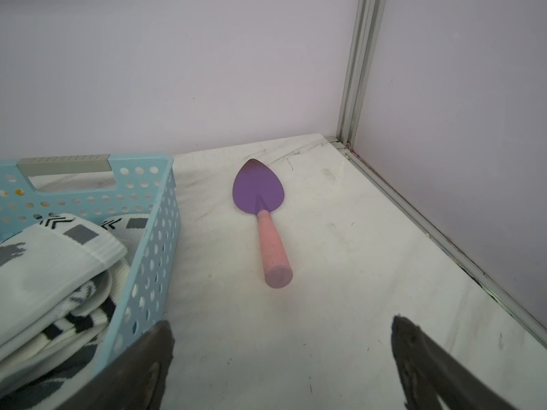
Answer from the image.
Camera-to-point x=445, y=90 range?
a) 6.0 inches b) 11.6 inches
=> b
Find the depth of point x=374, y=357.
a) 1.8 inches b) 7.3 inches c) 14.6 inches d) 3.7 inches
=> b
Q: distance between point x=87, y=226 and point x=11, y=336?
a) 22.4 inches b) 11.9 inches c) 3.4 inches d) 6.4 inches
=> c
